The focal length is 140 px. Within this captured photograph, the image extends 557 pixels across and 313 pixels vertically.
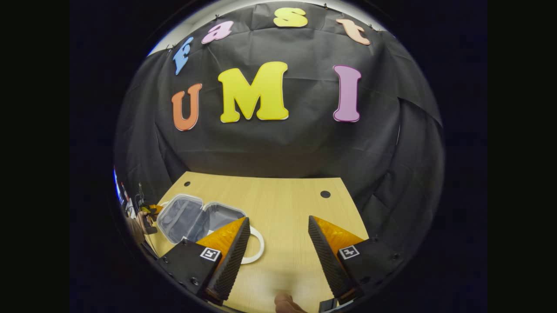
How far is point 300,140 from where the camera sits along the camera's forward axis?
69.1 centimetres

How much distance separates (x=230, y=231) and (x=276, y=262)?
37.3 centimetres

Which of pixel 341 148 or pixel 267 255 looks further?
pixel 341 148

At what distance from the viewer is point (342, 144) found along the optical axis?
695 mm

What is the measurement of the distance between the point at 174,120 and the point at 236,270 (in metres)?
0.973

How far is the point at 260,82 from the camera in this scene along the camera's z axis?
1.805 ft

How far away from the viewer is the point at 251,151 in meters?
0.738

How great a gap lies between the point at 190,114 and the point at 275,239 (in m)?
0.840

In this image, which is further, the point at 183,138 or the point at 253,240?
the point at 183,138

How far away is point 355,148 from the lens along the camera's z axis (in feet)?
2.326

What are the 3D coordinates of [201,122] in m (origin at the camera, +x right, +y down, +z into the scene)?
(-0.419, -0.297, 0.682)

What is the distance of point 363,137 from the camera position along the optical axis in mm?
670

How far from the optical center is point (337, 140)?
68.5 cm

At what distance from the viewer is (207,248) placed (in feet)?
0.261

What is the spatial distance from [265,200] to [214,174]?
40.8cm

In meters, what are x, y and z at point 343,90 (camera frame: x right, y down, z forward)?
(0.318, -0.432, 0.533)

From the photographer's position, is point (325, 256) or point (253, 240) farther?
point (253, 240)

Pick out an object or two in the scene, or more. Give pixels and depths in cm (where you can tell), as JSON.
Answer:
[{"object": "wooden tabletop", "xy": [283, 204], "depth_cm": 63.5}, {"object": "small white suitcase", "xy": [191, 217]}]
